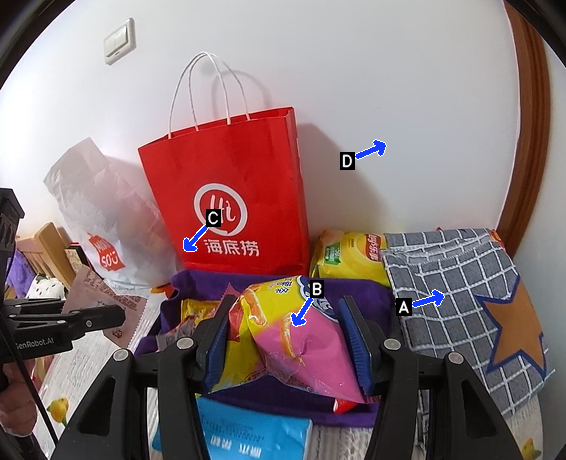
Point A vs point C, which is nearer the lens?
point A

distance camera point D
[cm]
32.6 cm

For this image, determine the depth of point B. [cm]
8.8 cm

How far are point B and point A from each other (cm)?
29.9 cm

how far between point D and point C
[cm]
37.2 cm

